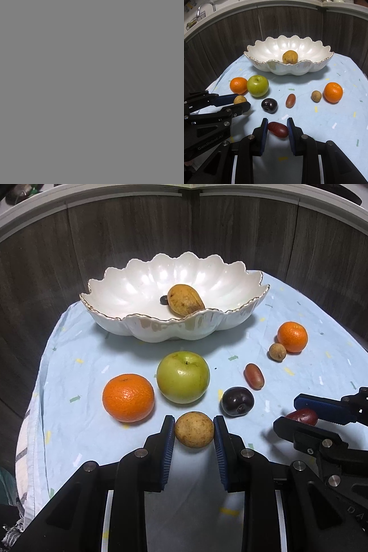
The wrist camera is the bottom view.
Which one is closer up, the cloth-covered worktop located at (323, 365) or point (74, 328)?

The cloth-covered worktop located at (323, 365)

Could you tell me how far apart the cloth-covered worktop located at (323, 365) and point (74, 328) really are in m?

Roughly 0.398 m

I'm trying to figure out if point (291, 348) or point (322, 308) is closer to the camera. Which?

Point (291, 348)

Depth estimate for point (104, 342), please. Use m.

Roughly 0.228 m

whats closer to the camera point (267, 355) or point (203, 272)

Point (267, 355)

